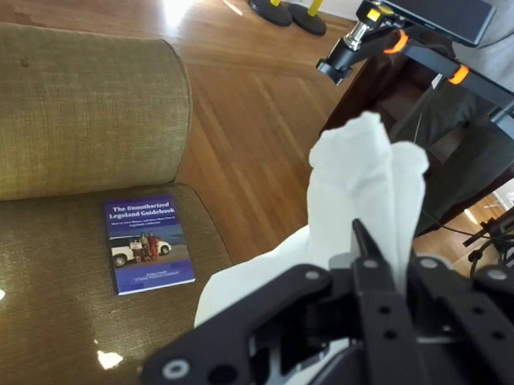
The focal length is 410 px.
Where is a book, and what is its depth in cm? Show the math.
Location: (146, 241)
Endpoints: (110, 248), (183, 235)
Apparent span = sqrt((183 - 110)^2 + (248 - 235)^2) = 74 px
Actual span: about 15.2 cm
Distance = focal length * actual span / apparent span = 410 * 15.2 / 74 = 84.2 cm
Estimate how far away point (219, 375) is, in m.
0.086
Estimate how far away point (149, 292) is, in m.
0.835
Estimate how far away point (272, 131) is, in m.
2.113
